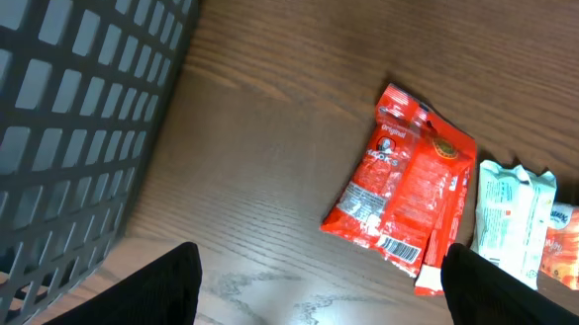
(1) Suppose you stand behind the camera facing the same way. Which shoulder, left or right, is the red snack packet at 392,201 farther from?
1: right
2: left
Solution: 2
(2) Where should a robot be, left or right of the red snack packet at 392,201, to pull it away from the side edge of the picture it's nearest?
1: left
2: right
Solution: 1
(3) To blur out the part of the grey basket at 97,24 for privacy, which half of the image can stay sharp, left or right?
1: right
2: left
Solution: 1
